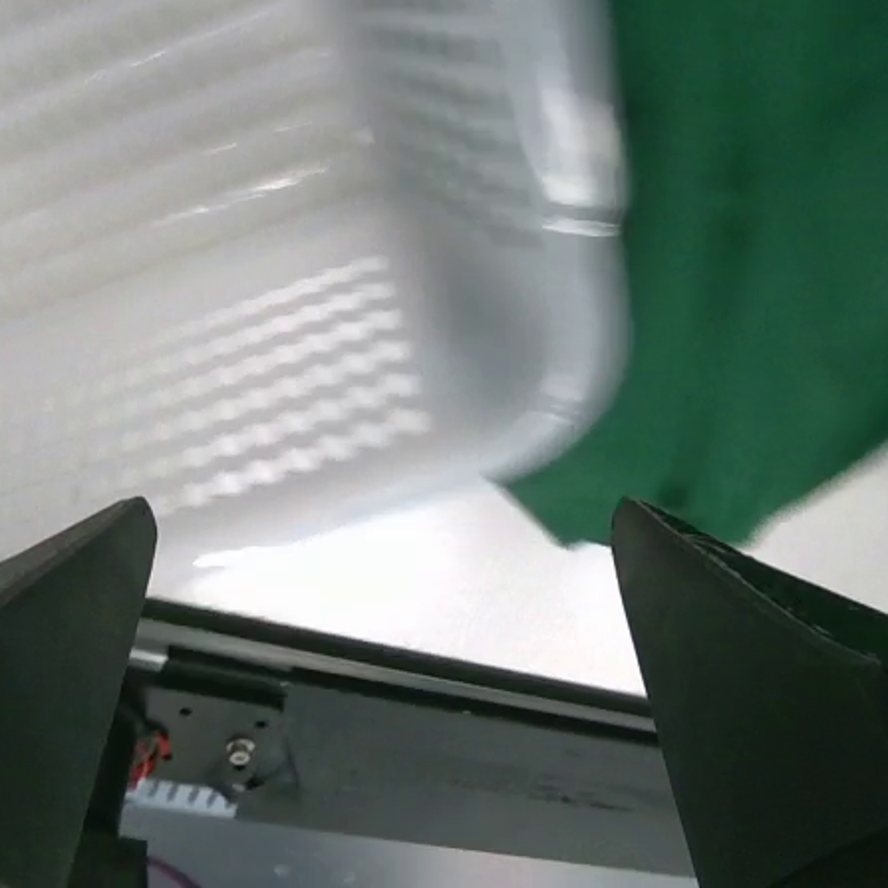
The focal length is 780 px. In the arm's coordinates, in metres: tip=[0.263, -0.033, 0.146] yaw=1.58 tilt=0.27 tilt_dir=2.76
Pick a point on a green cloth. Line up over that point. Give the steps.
Green cloth: at (823, 82)
Where the gripper would land: (341, 236)
Gap right in the image ~ 0.141 m
Gap up in the image ~ 0.048 m
Image right, in the arm's axes = (cos(yaw), sin(yaw)) = (cos(1.58), sin(1.58)) = (-0.009, 1.000)
Image up, in the arm's axes = (-sin(yaw), cos(yaw)) = (-1.000, -0.009)
Move = gap right * image right + gap up * image up = 0.141 * (-0.009, 1.000) + 0.048 * (-1.000, -0.009) = (-0.049, 0.141) m
Goal = tip + move = (0.263, -0.033) + (-0.049, 0.141) = (0.214, 0.108) m
Length of the move = sqrt((-0.049)**2 + 0.141**2) = 0.149 m
Lined up already (within 0.02 m)? 0.149 >= 0.02, so no
